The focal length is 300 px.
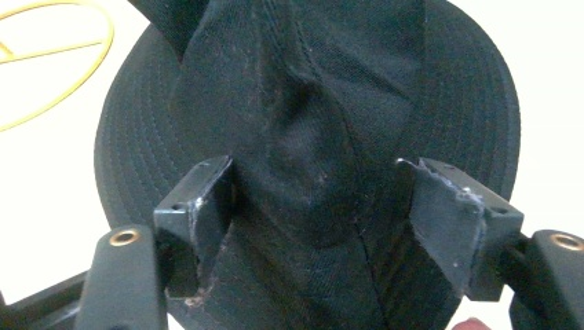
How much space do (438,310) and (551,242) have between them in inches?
2.00

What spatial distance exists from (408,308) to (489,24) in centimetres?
21.6

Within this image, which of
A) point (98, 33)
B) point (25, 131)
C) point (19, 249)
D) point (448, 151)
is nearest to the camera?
point (448, 151)

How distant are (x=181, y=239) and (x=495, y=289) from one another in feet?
0.25

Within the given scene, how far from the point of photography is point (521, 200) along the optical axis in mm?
145

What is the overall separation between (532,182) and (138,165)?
0.20 meters

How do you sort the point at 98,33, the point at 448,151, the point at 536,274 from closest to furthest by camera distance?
1. the point at 536,274
2. the point at 448,151
3. the point at 98,33

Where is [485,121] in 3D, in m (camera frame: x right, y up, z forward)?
(0.101, 0.023, 0.153)

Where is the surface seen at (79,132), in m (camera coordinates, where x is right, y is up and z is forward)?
(-0.140, 0.022, 0.197)

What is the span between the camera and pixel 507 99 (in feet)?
0.54

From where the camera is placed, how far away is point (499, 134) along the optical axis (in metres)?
0.15

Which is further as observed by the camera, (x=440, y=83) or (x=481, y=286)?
(x=440, y=83)

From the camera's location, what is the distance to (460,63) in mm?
173

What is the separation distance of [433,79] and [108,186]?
185 millimetres

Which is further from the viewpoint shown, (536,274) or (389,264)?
(389,264)

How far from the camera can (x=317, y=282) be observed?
3.79 inches

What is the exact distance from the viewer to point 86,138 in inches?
7.62

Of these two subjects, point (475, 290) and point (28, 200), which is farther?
point (28, 200)

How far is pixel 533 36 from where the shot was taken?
0.667 ft

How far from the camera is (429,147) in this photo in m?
0.14

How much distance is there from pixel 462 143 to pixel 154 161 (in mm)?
153

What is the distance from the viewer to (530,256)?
62mm

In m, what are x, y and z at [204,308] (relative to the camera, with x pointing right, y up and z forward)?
(-0.031, -0.051, 0.107)
